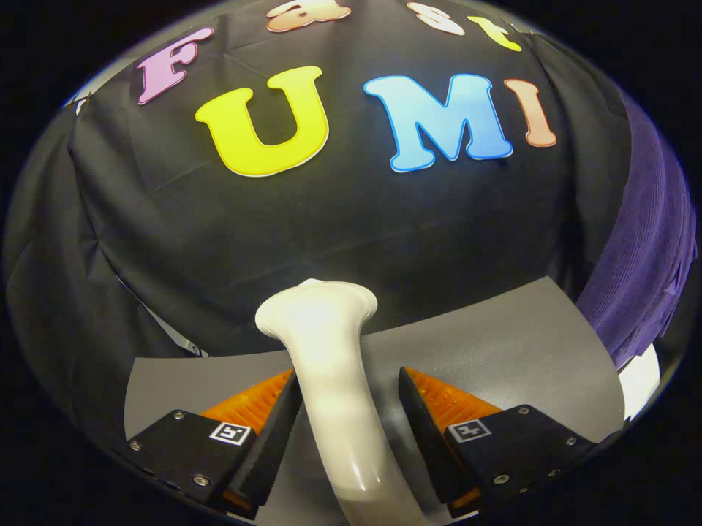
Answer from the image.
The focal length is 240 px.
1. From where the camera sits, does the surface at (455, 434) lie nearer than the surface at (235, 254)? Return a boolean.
True
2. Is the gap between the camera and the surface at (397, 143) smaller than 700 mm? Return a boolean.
True
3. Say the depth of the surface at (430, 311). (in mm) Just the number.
729
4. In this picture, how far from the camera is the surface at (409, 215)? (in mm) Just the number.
571
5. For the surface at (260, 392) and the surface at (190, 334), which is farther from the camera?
surface at (190, 334)
